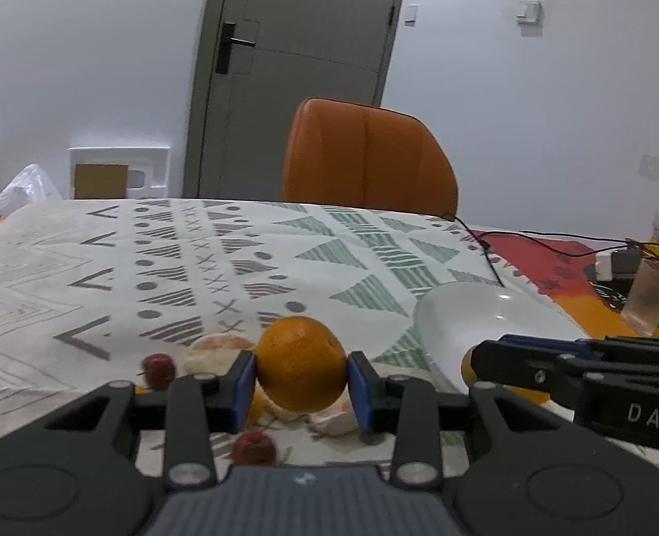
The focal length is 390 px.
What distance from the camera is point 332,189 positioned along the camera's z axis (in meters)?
0.82

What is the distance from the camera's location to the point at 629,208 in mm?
732

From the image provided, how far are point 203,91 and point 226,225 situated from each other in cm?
129.6

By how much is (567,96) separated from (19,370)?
48.73 inches

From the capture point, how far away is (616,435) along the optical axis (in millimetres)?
91

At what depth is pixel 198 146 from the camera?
1571 millimetres

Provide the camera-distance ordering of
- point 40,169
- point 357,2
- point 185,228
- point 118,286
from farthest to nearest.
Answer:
1. point 357,2
2. point 40,169
3. point 185,228
4. point 118,286

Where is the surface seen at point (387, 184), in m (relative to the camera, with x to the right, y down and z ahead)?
(0.140, -0.200, 0.918)

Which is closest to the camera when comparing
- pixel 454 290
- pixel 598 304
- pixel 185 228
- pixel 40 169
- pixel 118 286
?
pixel 118 286

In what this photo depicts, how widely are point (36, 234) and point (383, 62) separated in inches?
68.87

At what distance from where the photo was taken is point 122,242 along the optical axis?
0.37 metres

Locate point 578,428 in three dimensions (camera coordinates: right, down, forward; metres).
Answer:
(0.054, 0.034, 0.066)

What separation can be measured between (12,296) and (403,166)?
2.793 ft

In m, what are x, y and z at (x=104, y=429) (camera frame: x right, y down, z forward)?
(-0.046, 0.034, 0.066)

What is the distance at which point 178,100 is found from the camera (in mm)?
1444

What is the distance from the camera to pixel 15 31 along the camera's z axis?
3.206ft

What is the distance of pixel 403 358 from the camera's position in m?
0.30

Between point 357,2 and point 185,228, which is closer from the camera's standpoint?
point 185,228

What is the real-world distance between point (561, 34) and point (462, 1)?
52.2 centimetres

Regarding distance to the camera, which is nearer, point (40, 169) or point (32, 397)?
point (32, 397)

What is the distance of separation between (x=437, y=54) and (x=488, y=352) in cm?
156.0

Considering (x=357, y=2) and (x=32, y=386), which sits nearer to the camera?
(x=32, y=386)

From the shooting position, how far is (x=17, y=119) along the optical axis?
1168 mm
